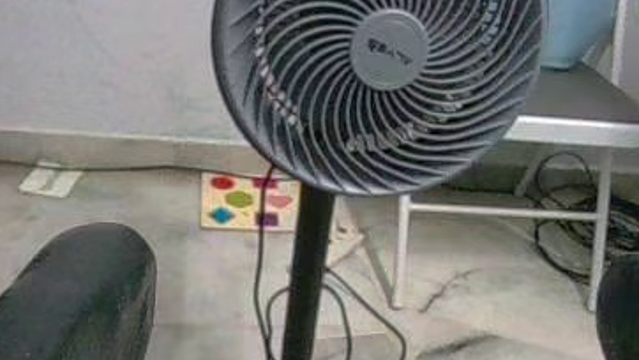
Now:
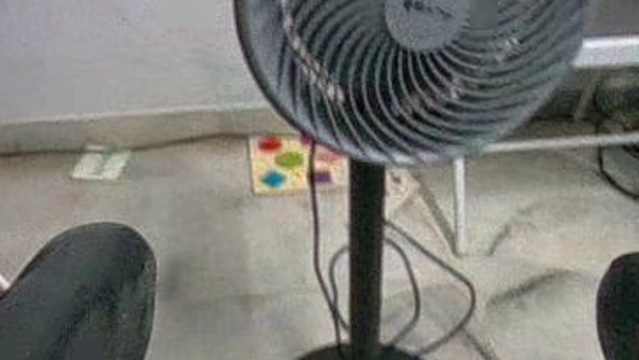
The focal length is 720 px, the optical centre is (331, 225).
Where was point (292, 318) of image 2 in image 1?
[223, 351]
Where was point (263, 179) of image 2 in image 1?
[212, 214]
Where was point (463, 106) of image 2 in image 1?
[416, 147]
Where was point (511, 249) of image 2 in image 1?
[444, 309]
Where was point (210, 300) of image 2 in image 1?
hidden
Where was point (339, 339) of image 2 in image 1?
out of view
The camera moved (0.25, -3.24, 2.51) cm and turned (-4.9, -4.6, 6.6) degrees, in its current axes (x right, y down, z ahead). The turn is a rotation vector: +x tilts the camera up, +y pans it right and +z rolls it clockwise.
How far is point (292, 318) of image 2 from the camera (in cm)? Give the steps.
Same point in image 1: (223, 351)
Lens distortion: small
With the camera's turn undone = (223, 351) rotated by (4.9, 4.6, -6.6) degrees = (294, 296)
Shift in y = 296 - 318 = -22 px
Pixels from centre = 296 - 225 = 71 px
Depth = (focal length × move down - pixels from centre × move ahead) / shift = (720 × (-3.24) - 71 × 2.51) / (-22) = (-2332.8 - 178.21) / (-22) = -2511.01 / (-22) = 114.1 cm
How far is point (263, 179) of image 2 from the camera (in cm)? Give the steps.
Same point in image 1: (212, 214)
Lens distortion: small
With the camera's turn undone = (212, 214) rotated by (4.9, 4.6, -6.6) degrees = (266, 163)
Shift in y = 163 - 179 = -16 px
Pixels from centre = 163 - 225 = -62 px
Depth = (focal length × move down - pixels from centre × move ahead) / shift = (720 × (-3.24) - (-62) × 2.51) / (-16) = (-2332.8 - (-155.62)) / (-16) = -2177.18 / (-16) = 136.1 cm
